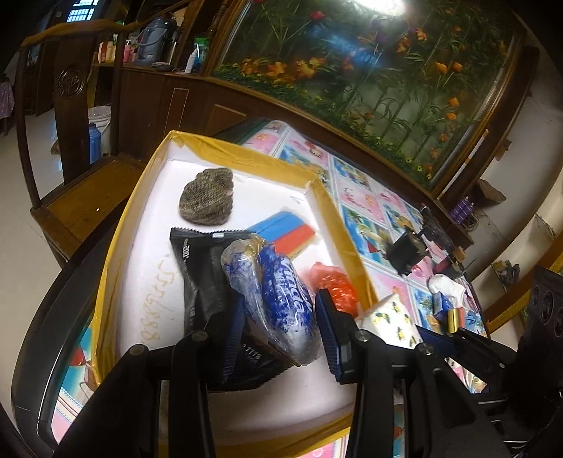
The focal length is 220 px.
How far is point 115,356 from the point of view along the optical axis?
0.093 metres

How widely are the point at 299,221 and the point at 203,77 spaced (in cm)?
133.9

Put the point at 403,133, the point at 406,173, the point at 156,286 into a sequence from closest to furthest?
the point at 156,286 → the point at 403,133 → the point at 406,173

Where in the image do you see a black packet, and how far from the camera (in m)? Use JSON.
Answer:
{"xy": [200, 279], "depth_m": 0.135}

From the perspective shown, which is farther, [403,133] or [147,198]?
[403,133]

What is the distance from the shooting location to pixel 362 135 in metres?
1.234

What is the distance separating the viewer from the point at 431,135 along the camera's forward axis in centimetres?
115.6

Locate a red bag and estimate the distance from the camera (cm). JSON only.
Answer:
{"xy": [332, 282], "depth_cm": 20.2}

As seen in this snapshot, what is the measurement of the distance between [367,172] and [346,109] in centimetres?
77.1

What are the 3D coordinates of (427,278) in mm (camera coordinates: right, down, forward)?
(318, 88, 386)

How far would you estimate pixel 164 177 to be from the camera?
229 mm

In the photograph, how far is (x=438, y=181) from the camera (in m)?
1.302

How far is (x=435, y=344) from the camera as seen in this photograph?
0.417ft

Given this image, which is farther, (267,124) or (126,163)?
(126,163)

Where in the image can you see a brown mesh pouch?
(208,197)

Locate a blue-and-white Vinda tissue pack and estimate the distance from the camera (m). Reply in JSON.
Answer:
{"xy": [278, 296], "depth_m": 0.104}

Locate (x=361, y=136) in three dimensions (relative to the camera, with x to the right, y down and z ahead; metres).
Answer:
(0.528, -0.657, 1.237)

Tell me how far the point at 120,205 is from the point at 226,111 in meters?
0.986

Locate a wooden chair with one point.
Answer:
(71, 141)

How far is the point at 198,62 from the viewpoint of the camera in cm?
97.3

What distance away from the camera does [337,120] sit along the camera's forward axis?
3.972 ft

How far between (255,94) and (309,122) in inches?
14.60
